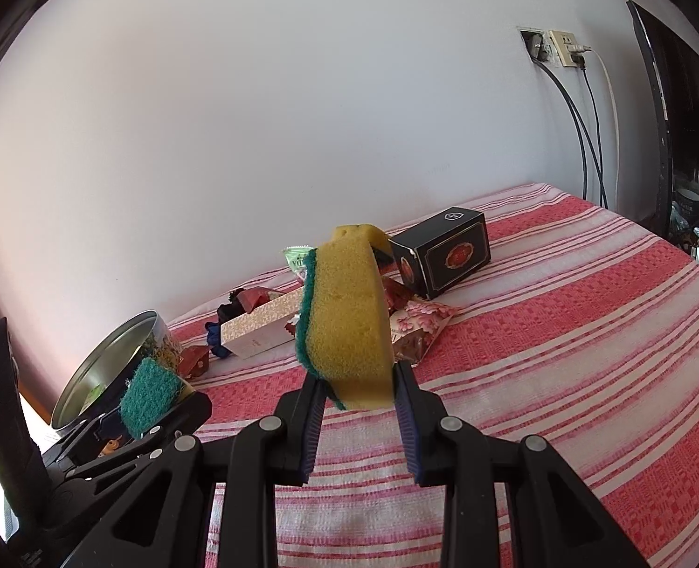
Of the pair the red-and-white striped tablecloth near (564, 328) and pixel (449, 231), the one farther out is pixel (449, 231).
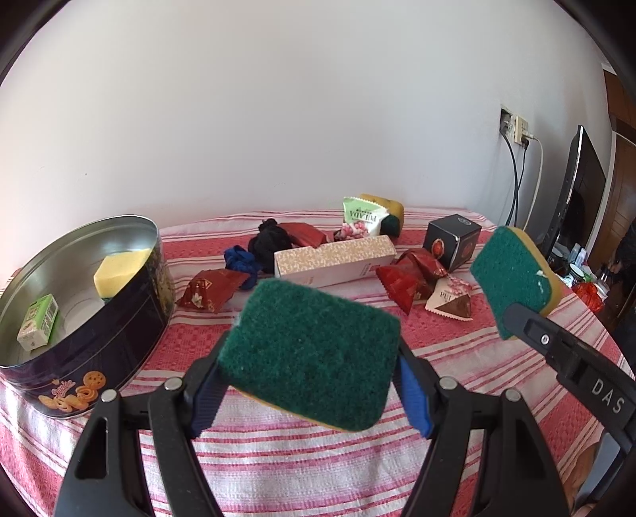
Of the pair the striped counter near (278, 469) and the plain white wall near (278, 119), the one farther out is the plain white wall.
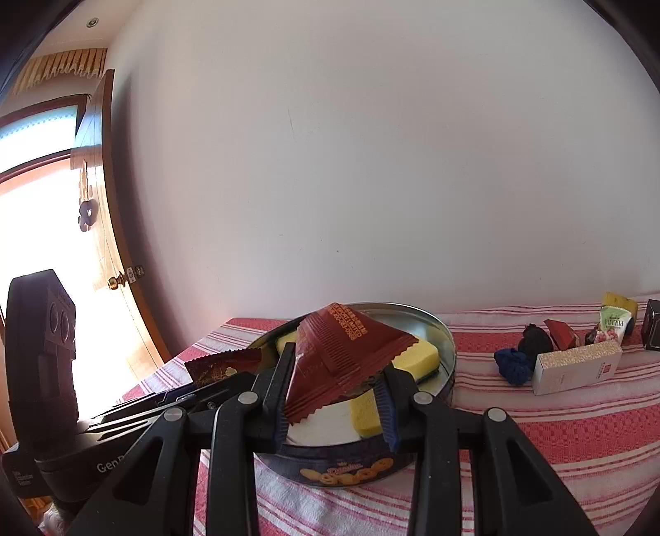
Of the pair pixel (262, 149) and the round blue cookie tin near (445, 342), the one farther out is pixel (262, 149).
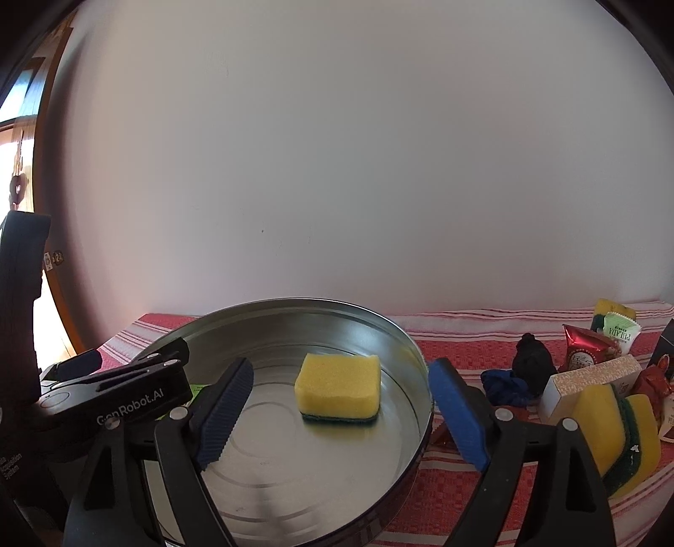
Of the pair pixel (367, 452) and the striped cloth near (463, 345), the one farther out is the striped cloth near (463, 345).
